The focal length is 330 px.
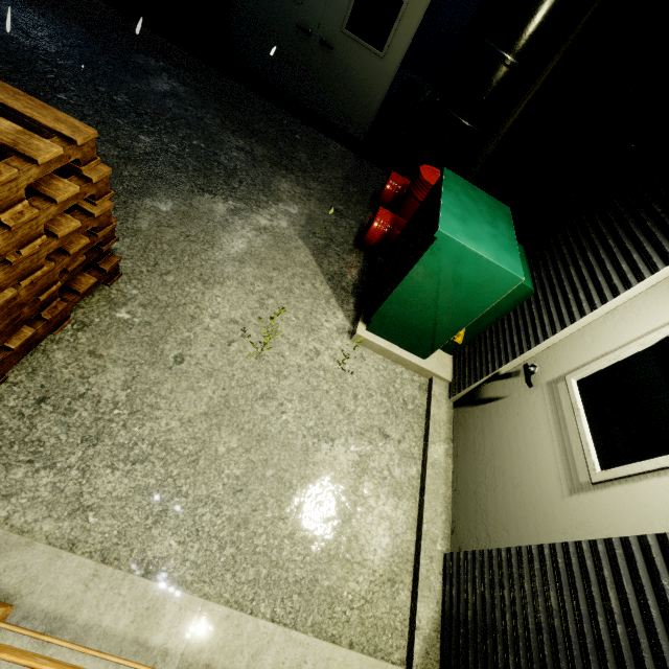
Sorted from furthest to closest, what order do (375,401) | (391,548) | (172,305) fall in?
(375,401) → (172,305) → (391,548)

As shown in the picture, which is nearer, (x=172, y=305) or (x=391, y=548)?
(x=391, y=548)

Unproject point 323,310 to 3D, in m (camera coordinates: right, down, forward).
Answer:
(-0.13, -0.27, 3.86)

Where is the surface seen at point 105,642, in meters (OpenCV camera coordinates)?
(-1.19, 1.59, 1.73)

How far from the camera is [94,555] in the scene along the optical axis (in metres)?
2.00

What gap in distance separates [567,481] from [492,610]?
960 mm

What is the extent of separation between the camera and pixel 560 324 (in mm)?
2742

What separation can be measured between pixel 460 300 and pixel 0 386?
142 inches

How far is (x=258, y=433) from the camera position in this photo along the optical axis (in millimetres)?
2787

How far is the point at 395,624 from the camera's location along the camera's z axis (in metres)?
2.43

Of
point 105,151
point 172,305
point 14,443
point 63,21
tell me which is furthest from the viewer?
point 63,21

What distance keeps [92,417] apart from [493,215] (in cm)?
387

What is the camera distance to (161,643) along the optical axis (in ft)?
5.93

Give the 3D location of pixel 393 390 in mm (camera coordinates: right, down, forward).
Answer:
(641, 607, 3631)

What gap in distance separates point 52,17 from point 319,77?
4045 millimetres

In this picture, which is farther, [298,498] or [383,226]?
[383,226]

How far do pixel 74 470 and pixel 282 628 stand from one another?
65.1 inches

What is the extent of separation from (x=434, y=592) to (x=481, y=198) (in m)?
3.59

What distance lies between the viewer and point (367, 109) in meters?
6.30

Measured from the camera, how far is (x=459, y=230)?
9.27 feet

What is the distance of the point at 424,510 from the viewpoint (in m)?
2.91

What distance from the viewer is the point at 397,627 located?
7.95ft
